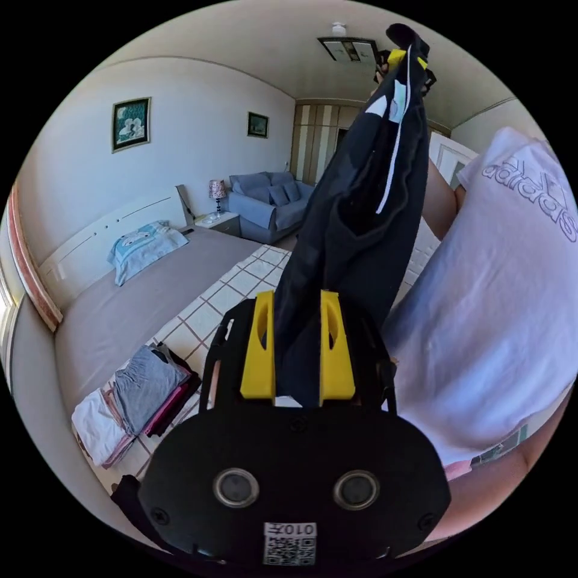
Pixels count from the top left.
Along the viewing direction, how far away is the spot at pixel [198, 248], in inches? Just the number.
53.5
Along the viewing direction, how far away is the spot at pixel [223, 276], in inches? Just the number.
42.2
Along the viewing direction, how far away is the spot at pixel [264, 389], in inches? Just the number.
2.5
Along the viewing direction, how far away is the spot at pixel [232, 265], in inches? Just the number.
46.3
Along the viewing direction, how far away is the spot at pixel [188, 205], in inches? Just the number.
70.0
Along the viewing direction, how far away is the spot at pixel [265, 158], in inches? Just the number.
101.8
